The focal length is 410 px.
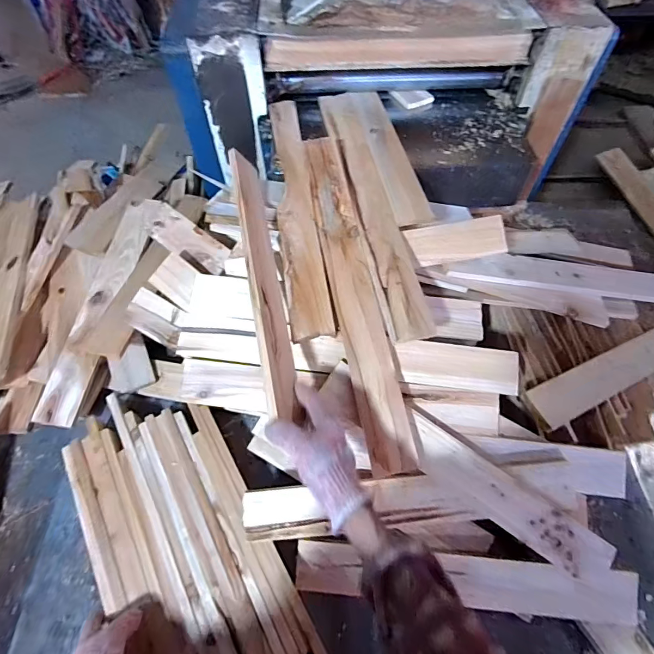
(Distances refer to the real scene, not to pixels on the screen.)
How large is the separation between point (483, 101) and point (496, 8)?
19.3cm

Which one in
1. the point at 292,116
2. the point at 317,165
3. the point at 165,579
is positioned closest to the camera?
the point at 165,579

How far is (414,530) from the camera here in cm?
66.8

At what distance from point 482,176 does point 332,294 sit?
16.60 inches

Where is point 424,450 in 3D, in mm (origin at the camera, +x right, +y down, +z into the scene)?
(149, 179, 641)

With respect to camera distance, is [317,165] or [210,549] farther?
[317,165]

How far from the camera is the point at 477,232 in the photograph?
2.290 ft

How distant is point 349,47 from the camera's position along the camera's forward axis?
73.6 centimetres

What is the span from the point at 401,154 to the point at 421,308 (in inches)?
13.62

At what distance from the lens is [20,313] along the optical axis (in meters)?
0.792

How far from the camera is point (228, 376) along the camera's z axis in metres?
0.677

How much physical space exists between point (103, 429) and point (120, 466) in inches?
3.07

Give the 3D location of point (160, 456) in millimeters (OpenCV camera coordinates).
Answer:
(-271, 204, 710)

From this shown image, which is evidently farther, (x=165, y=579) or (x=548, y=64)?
(x=548, y=64)

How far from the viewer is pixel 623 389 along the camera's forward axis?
29.57 inches

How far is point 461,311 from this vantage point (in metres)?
0.703

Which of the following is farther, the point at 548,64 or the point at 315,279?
the point at 548,64

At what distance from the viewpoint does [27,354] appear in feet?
2.661

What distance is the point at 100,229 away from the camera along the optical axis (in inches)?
34.06

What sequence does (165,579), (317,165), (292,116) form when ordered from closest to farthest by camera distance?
(165,579)
(317,165)
(292,116)

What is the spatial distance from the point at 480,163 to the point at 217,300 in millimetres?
568

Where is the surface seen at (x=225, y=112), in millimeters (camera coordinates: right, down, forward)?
(-238, -513, 920)

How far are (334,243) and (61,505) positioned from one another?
25.05 inches
